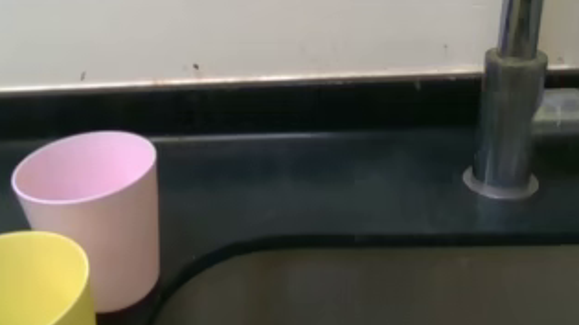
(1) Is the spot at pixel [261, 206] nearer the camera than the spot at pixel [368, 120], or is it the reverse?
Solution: The spot at pixel [261, 206]
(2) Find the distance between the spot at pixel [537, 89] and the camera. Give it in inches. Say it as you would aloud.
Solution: Sixteen inches
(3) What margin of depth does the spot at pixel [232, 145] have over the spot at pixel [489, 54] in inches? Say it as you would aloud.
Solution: Four inches
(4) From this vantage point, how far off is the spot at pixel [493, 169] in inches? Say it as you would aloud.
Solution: Seventeen inches
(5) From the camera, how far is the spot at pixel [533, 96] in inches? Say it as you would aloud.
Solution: Sixteen inches
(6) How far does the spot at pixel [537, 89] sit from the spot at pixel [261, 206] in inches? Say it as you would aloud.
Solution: Eight inches
